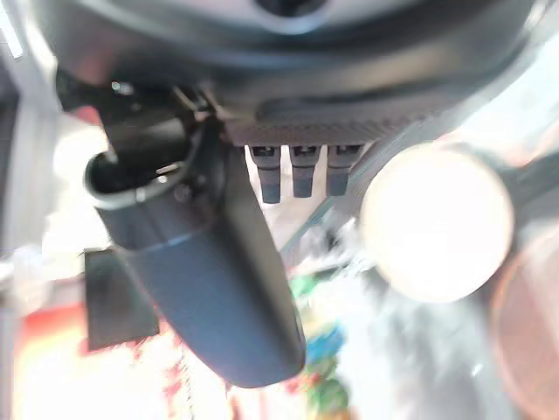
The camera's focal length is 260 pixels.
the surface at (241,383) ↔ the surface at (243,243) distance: 6 cm
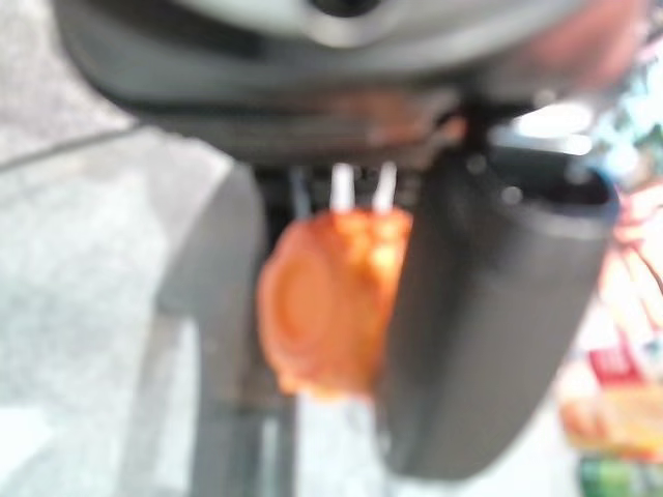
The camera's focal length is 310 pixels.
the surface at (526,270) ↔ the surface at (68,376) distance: 17 cm
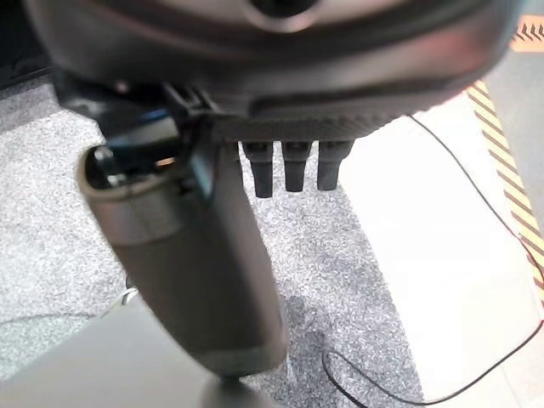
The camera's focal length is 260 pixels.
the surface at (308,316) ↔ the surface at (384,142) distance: 45 cm
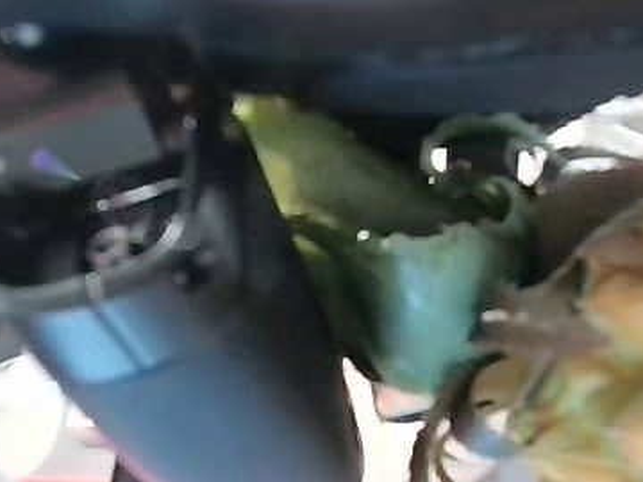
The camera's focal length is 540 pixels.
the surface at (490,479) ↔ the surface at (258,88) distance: 7 cm
